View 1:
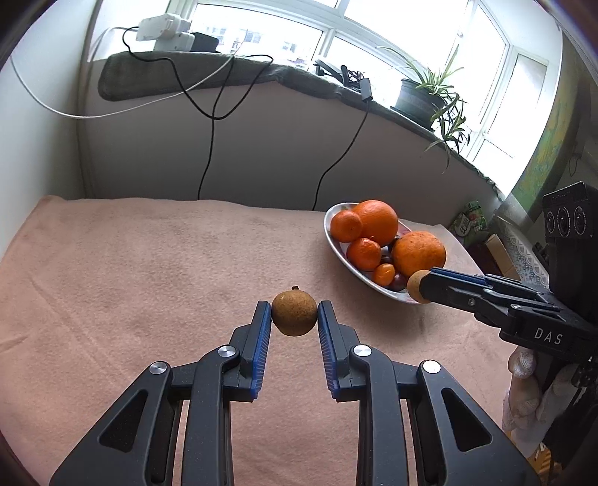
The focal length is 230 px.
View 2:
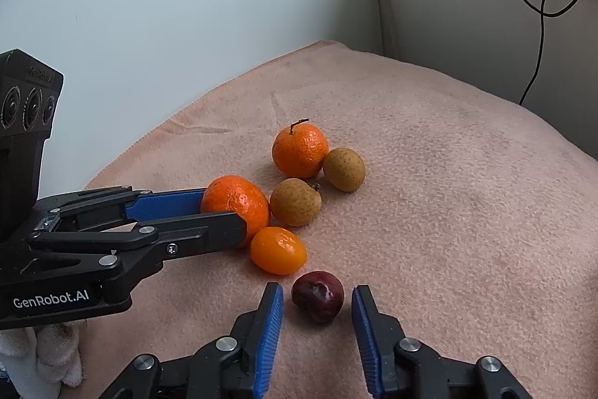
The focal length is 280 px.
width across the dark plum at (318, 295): 0.023 m
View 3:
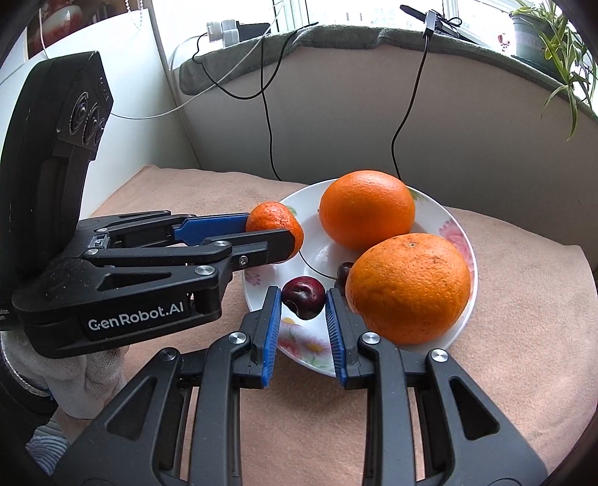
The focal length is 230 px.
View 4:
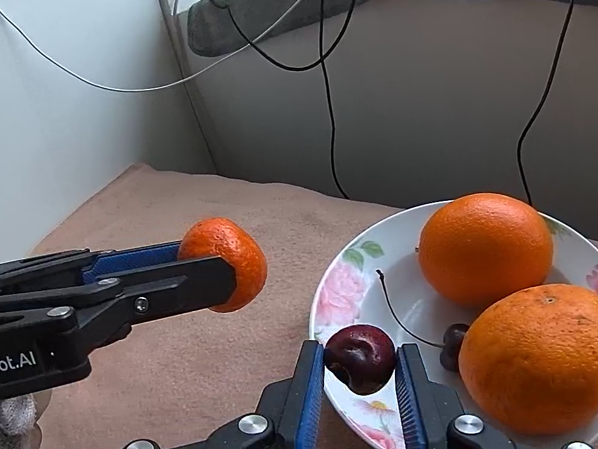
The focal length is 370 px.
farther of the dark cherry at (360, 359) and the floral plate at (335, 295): the floral plate
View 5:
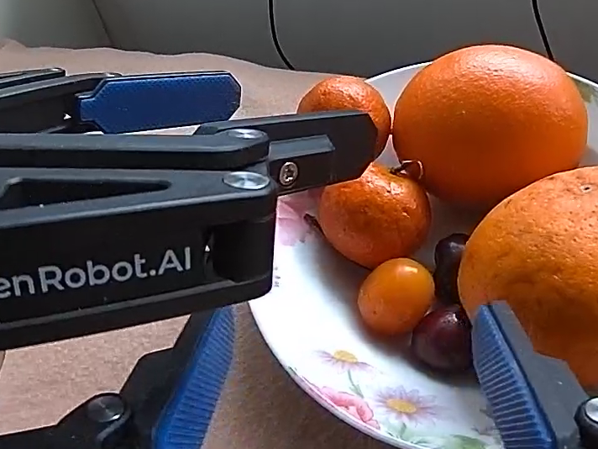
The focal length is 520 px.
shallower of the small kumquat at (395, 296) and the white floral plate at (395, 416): the white floral plate
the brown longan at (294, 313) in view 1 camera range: 0.115 m
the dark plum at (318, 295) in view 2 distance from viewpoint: 0.114 m
